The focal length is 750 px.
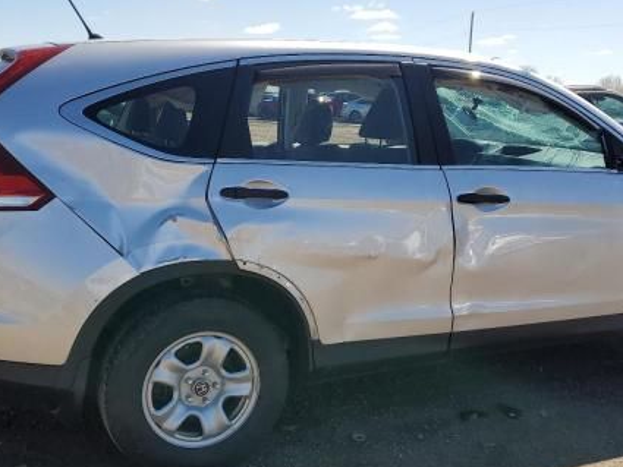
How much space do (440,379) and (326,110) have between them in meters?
1.80

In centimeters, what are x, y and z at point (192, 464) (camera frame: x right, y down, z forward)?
(-49, 96, 307)

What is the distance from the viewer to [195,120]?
301cm

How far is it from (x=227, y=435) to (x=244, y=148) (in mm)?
1197

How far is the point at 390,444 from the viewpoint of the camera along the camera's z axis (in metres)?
3.49

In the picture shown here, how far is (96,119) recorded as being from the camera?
9.43 ft

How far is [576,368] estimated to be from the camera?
449 centimetres

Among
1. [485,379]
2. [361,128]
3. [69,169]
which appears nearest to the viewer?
[69,169]

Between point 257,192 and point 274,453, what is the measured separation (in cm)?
122

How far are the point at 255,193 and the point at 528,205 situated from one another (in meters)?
1.35

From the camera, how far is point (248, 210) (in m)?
2.97

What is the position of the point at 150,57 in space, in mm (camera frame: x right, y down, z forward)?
(-645, -703, 3053)

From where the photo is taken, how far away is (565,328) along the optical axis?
3.79m

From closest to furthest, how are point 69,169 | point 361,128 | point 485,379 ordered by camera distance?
point 69,169
point 361,128
point 485,379

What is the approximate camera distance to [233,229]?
2.94 meters

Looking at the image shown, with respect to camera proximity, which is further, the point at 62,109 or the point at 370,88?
the point at 370,88

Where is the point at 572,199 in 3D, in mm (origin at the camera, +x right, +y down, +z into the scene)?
(1263, -163, 3638)

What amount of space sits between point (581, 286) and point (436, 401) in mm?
963

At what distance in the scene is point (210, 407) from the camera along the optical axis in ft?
10.1

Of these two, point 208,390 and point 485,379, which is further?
point 485,379

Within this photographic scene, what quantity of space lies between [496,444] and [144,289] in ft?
6.02

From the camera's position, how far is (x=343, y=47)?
3398 mm
